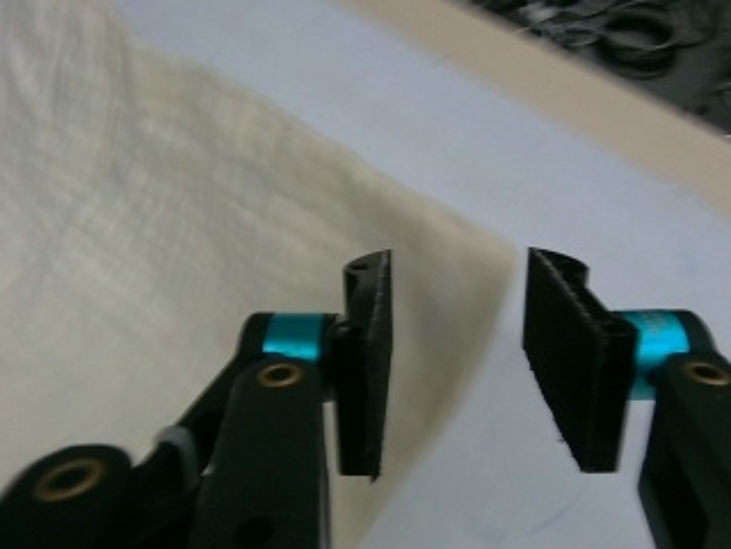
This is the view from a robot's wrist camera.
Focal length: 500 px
Of the surface at (x=624, y=293) and the surface at (x=494, y=124), the one farther from the camera is the surface at (x=494, y=124).
Between the surface at (x=624, y=293) and the surface at (x=154, y=504), the distance is 0.225 meters.
Of the surface at (x=350, y=120) and the surface at (x=357, y=502), the more distant from the viewpoint is the surface at (x=350, y=120).
In the comparison between the surface at (x=154, y=504) and the surface at (x=581, y=33), the closer to the camera is the surface at (x=154, y=504).
The surface at (x=517, y=367) sits 0.214 meters from the camera.
